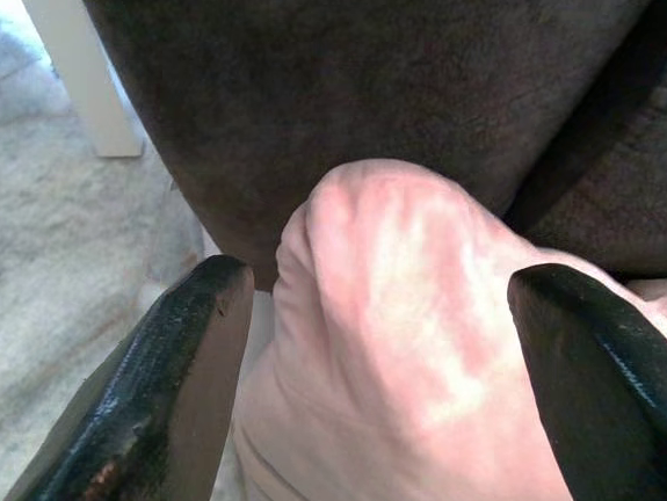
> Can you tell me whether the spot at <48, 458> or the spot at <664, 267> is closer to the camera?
the spot at <48, 458>
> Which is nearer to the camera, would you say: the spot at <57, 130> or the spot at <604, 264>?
the spot at <604, 264>
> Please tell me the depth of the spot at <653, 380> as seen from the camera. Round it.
6 centimeters
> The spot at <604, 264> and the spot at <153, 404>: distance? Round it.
26 centimeters
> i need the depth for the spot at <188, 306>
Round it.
7 centimeters
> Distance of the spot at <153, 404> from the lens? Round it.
6 centimeters
